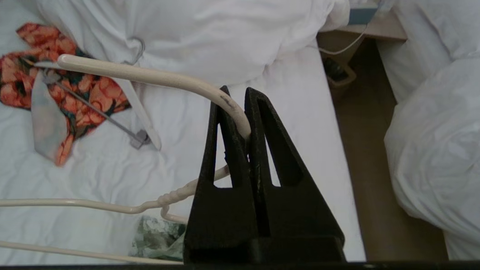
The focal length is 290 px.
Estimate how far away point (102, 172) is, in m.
0.71
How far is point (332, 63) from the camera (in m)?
1.50
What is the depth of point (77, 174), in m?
0.70
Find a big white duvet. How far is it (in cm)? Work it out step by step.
Position in the image: (445, 139)
Endpoints: (446, 67), (446, 238)
Span in pixels = 238 − 67 = 171 px
True span ≈ 57.5 cm
Depth = focal length × true span / span in pixels = 290 × 57.5 / 171 = 97.5 cm
